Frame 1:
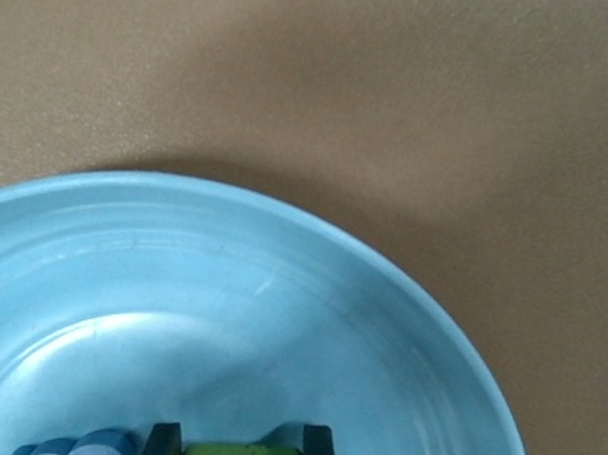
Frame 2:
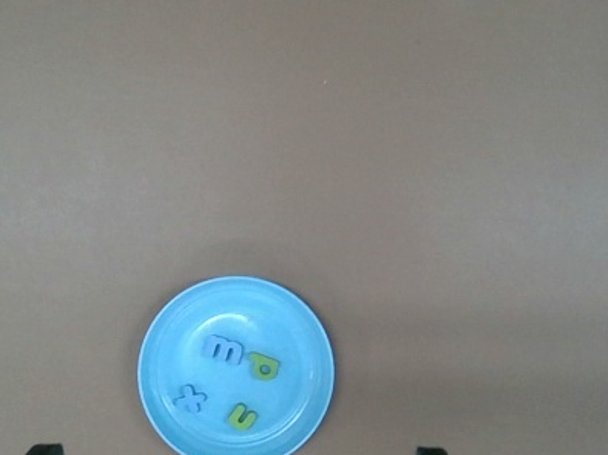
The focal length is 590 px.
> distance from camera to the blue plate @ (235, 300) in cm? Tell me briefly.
Depth: 62 centimeters.
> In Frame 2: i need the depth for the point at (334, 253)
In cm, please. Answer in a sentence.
It's 64 centimeters away.
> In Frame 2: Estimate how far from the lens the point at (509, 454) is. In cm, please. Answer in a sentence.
It's 64 centimeters away.
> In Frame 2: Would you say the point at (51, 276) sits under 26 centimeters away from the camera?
nope
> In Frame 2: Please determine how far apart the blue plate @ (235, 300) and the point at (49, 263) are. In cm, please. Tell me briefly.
Roughly 20 centimeters in a straight line.
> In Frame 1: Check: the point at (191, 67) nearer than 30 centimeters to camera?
yep
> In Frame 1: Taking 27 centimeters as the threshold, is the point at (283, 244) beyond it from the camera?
nope
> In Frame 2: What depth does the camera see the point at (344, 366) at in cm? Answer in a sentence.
That's 63 centimeters.
